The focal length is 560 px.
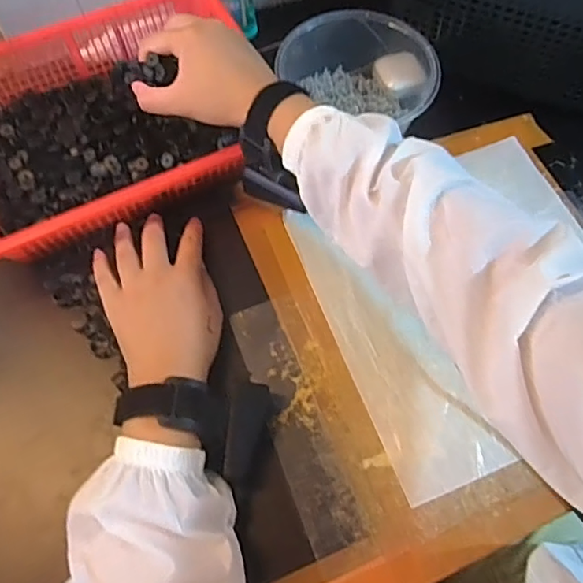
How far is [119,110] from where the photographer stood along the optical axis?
1.774ft

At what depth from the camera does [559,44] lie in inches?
19.72

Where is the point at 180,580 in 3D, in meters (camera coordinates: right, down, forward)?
(-0.066, 0.171, 0.347)

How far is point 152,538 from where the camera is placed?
35.0 cm

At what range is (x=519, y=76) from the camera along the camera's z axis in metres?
0.542

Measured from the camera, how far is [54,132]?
0.535 meters

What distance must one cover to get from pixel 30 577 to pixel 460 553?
304 mm

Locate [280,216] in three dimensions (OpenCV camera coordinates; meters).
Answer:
(-0.010, -0.071, 0.517)

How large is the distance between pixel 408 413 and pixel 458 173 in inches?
7.77

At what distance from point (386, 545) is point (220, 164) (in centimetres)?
33.8

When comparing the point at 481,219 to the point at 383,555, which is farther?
the point at 383,555

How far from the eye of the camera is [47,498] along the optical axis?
1.407ft

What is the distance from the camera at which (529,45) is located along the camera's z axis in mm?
513

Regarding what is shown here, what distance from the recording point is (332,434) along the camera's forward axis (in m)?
0.442

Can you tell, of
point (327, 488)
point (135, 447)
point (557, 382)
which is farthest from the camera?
point (327, 488)

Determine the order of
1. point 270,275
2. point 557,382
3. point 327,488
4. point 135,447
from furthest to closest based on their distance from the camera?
1. point 270,275
2. point 327,488
3. point 135,447
4. point 557,382

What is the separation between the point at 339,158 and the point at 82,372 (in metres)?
0.270

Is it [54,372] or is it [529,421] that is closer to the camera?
[529,421]

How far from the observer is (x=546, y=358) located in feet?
0.895

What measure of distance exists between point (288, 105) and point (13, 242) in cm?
24.6

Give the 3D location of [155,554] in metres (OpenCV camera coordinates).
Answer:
(-0.081, 0.156, 0.347)

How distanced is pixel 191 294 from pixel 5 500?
20.3cm

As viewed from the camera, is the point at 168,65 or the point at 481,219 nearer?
the point at 481,219
